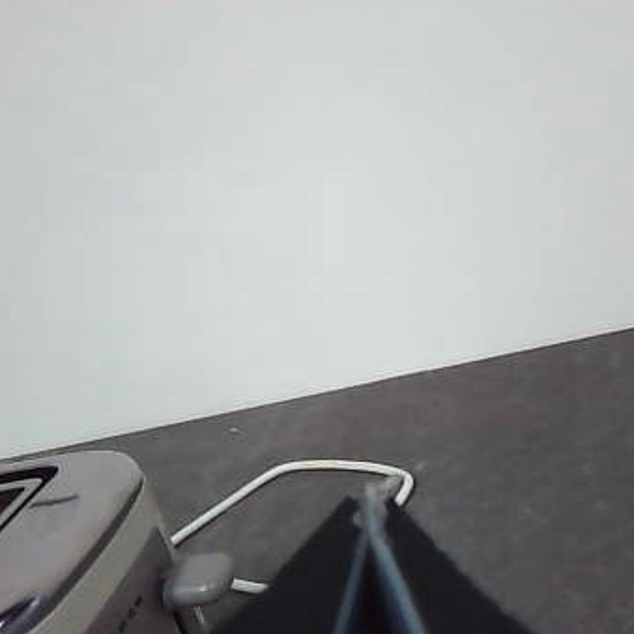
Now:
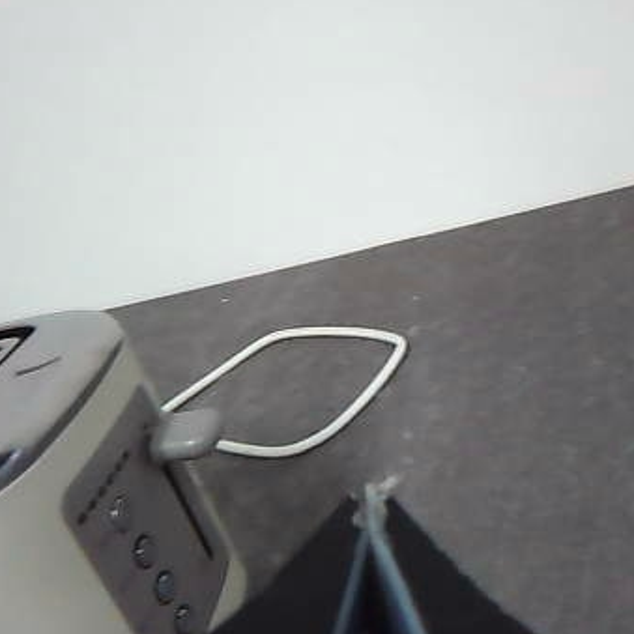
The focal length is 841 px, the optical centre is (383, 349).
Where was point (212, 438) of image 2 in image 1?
[225, 584]
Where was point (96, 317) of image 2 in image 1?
[112, 455]
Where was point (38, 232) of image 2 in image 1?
[55, 359]
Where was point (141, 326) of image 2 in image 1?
[148, 456]
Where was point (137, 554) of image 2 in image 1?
out of view
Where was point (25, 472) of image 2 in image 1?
[42, 621]
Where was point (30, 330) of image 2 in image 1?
[54, 470]
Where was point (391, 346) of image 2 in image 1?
[399, 482]
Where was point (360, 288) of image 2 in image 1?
[367, 422]
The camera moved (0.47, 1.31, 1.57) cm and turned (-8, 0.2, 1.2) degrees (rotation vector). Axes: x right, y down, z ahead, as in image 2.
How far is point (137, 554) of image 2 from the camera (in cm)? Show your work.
Same point in image 1: out of view, so can't triangulate
Estimated depth ~ 34.3 cm
